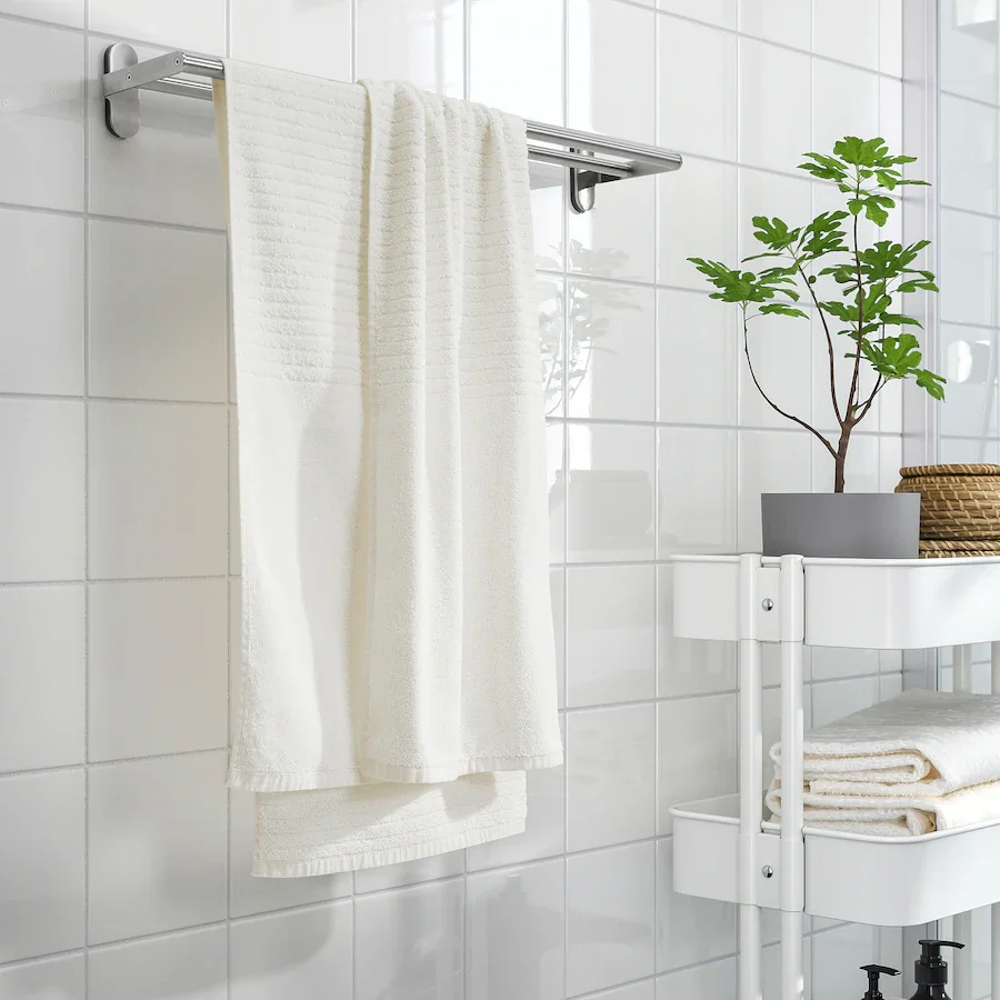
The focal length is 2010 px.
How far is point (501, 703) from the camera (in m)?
2.00
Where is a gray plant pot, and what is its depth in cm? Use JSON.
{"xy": [841, 525], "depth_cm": 221.1}
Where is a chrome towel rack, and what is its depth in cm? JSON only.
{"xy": [542, 136], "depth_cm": 210.7}
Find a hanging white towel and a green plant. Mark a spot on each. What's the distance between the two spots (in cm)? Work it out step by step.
Hanging white towel: at (383, 472), depth ≈ 193.0 cm
Green plant: at (846, 272), depth ≈ 229.9 cm
Offset across the image ≈ 55.8 cm
Depth offset = 229.9 - 193.0 = 36.9 cm
Straight-line distance = √(offset across the image² + depth offset²) = √(55.8² + 36.9²) = 66.9 cm
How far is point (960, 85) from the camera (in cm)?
270.8
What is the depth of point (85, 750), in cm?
193.6
